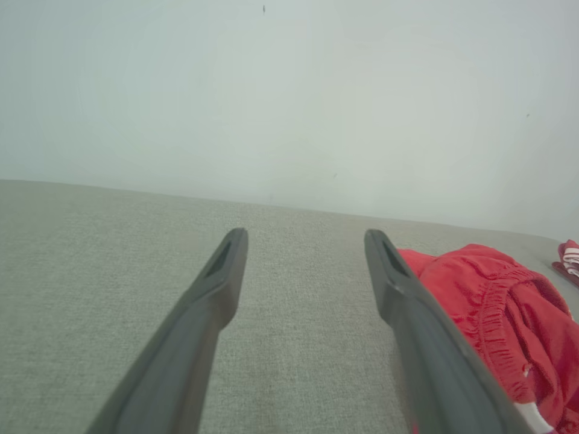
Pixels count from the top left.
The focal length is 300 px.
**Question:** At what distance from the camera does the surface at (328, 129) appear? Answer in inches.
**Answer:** about 21.7 inches

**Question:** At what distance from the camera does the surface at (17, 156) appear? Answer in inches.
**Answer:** about 19.2 inches

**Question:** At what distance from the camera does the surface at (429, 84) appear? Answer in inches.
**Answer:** about 21.2 inches

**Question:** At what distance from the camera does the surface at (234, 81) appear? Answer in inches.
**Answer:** about 19.3 inches

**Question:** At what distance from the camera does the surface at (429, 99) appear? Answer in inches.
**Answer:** about 21.7 inches

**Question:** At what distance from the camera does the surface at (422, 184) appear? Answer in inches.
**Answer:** about 25.1 inches

